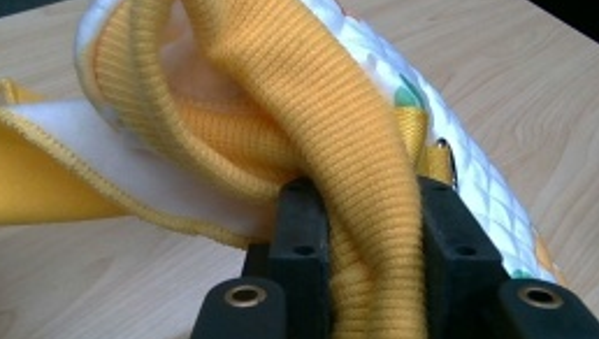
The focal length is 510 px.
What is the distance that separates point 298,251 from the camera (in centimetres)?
7.7

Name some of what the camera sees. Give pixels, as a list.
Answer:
- yellow ribbed band (349, 177)

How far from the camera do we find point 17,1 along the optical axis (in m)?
1.46

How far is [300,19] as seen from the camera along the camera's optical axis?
9.1cm

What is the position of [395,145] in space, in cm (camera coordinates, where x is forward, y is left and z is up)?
(9.0, -1.7, 0.4)

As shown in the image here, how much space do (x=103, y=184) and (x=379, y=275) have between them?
0.190 feet

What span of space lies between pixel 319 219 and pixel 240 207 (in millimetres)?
27

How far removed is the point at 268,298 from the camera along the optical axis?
0.07m

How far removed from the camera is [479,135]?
36.4 cm

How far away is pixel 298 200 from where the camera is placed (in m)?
0.09

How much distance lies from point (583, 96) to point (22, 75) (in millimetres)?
430

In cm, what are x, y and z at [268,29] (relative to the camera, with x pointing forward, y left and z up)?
(9.0, 0.5, 2.5)

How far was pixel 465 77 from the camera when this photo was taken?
0.41m

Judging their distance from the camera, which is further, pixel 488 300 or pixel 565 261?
pixel 565 261

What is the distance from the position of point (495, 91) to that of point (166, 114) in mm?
363

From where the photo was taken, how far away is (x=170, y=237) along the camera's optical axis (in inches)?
11.13

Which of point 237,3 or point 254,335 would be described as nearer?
point 254,335

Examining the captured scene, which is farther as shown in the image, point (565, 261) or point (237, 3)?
point (565, 261)
